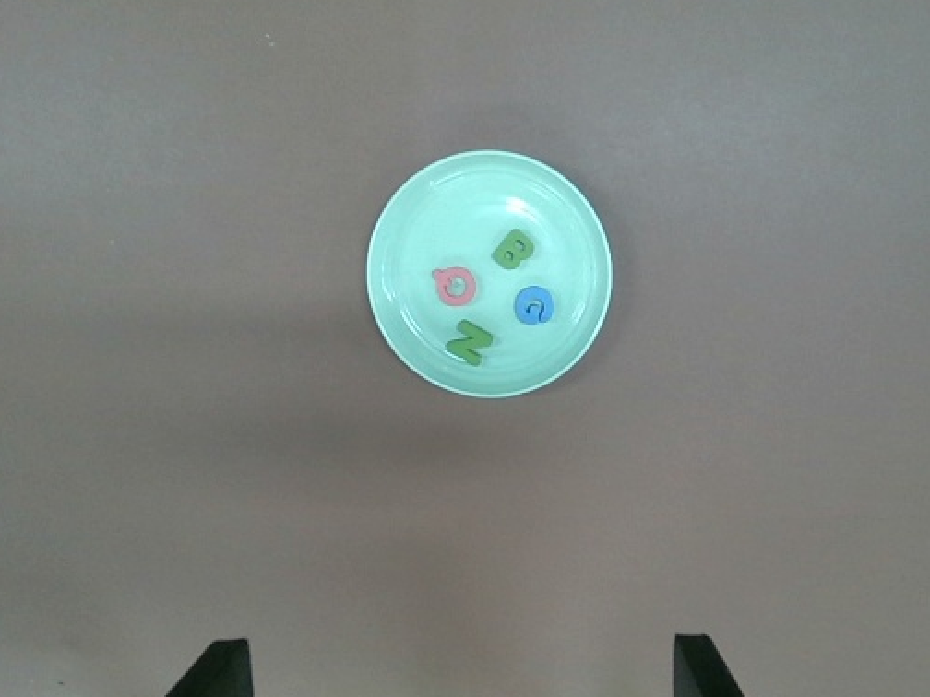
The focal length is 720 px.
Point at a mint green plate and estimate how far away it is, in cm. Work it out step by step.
Position in the image: (491, 260)
Opposite edges: (489, 152), (489, 397)
Apparent size = 397 - 152 = 245 px
True size ~ 19.8 cm
Depth = focal length * true size / apparent size = 720 * 19.8 / 245 = 58.2 cm
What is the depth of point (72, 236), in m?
0.62
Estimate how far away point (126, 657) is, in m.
0.72
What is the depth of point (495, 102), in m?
0.57
